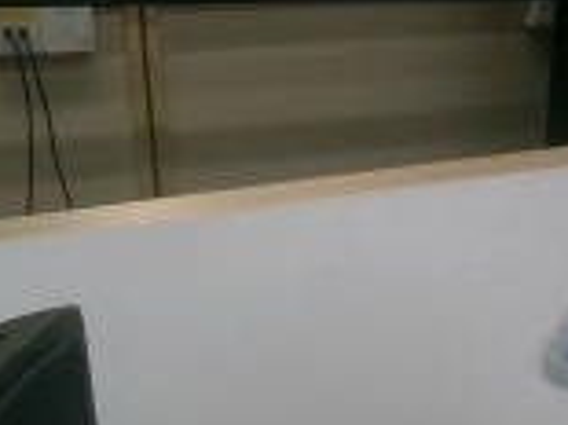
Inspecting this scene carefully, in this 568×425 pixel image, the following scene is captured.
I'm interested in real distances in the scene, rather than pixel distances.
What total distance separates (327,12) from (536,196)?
1.212m

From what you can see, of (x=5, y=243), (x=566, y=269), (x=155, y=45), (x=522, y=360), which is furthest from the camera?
(x=155, y=45)

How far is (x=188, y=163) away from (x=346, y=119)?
35.3cm

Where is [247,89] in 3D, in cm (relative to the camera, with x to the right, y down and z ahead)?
(-6.5, -23.9, 161.6)

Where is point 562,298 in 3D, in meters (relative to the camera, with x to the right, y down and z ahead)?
(0.129, 0.040, 0.352)

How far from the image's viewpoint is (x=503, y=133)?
6.294 feet

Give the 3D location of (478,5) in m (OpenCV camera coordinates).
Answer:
(0.437, -0.460, 1.775)

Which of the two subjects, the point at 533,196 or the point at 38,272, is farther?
the point at 533,196

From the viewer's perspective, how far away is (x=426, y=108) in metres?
1.799

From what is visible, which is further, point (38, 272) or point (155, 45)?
point (155, 45)

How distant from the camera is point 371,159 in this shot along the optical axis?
70.19 inches

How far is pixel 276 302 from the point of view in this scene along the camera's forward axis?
13.93 inches

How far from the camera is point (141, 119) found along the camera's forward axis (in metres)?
1.529

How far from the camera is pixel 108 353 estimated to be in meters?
0.317

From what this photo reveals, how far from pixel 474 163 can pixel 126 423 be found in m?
0.420

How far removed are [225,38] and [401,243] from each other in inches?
47.72

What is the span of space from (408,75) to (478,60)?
0.621 feet

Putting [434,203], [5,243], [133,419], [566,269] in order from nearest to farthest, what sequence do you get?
[133,419]
[566,269]
[5,243]
[434,203]

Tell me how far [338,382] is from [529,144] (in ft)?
5.870

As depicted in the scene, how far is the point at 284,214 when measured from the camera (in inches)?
17.91

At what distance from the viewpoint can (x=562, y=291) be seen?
1.182ft

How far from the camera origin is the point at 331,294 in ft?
1.183

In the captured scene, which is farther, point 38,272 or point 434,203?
point 434,203
